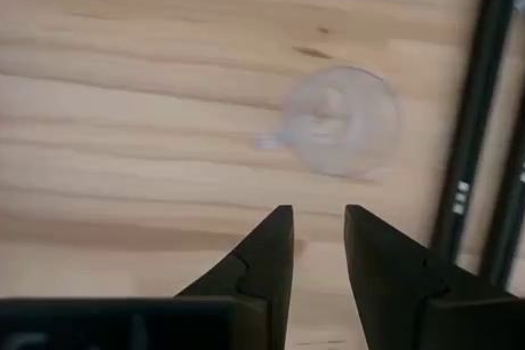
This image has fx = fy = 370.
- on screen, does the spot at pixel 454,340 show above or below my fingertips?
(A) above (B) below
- B
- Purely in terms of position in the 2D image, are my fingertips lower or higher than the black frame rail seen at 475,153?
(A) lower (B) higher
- A
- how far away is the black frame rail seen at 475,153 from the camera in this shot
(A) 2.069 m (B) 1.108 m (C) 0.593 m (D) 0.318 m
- D
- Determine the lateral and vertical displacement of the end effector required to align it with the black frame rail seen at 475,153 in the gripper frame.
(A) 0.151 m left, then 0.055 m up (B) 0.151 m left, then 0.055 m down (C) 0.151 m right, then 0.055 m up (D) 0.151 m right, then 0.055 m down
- D
